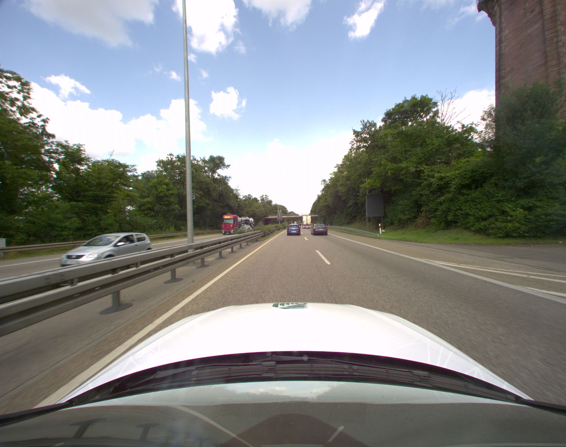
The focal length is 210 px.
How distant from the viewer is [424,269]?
681cm

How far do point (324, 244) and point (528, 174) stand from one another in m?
11.1

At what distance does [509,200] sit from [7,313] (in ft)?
57.1

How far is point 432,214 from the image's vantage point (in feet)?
58.8

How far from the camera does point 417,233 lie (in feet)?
59.3

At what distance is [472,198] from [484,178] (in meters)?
2.25

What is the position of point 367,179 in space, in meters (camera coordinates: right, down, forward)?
(10.84, -5.72, 28.44)

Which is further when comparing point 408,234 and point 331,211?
point 331,211

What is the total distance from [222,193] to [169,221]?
55.8 feet

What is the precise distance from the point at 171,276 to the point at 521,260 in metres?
12.1

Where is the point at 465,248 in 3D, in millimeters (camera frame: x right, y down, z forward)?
(9434, 1368, 11218)

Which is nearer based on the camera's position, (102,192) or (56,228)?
(56,228)

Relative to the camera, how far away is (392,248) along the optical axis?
12840 millimetres

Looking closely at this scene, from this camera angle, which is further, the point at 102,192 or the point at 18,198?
the point at 102,192

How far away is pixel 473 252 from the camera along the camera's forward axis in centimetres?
1006

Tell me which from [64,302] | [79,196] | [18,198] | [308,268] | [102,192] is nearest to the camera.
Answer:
[64,302]

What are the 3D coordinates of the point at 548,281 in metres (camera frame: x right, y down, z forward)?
(6.56, 1.47, 5.31)

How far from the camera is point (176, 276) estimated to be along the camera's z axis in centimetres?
698

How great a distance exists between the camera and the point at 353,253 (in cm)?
1098

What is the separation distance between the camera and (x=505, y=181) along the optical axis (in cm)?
1150

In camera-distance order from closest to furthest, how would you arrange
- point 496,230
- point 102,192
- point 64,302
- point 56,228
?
point 64,302 < point 496,230 < point 56,228 < point 102,192

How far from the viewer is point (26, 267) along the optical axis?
35.2ft

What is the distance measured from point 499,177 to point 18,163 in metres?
33.7
